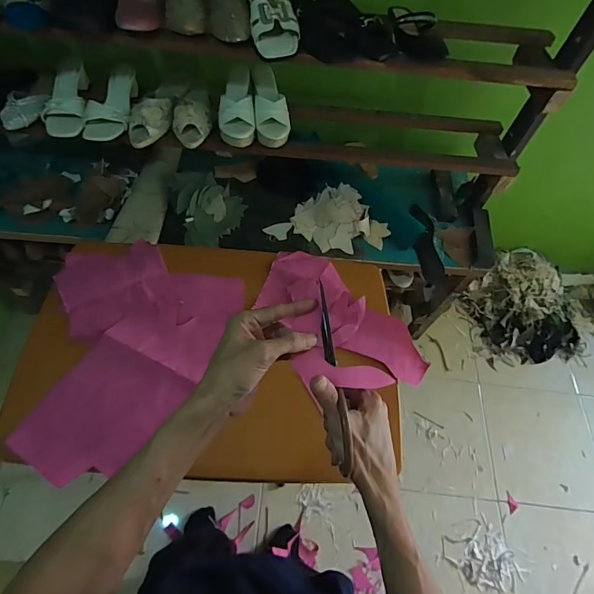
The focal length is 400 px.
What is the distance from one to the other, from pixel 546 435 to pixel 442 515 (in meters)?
0.530

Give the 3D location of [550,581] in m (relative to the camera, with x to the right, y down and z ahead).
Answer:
(0.804, 0.895, 1.374)

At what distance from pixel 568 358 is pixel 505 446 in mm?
499

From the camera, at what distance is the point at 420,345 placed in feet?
5.599

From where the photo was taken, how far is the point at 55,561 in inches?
13.39

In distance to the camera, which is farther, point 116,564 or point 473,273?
point 473,273

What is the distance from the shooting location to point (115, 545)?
358 mm

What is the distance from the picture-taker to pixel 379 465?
41.3 cm

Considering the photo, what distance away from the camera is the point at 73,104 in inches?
34.89

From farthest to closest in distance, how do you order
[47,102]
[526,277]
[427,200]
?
[526,277]
[427,200]
[47,102]

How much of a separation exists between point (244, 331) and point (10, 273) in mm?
1301

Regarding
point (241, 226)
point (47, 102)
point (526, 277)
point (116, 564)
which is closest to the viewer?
point (116, 564)

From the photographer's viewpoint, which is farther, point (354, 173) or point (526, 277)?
point (526, 277)

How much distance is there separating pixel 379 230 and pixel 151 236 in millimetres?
632

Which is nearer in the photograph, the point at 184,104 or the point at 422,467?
the point at 184,104

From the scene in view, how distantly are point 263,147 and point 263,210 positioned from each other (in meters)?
0.229

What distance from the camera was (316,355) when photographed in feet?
1.471

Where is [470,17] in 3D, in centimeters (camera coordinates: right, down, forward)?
(46.4, -75.3, 101.7)

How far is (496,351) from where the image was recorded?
1727 millimetres

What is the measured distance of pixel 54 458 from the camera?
692mm

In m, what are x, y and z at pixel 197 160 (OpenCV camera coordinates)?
(-0.310, -0.430, 1.195)

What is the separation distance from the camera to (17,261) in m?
1.293

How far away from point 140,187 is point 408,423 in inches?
48.76
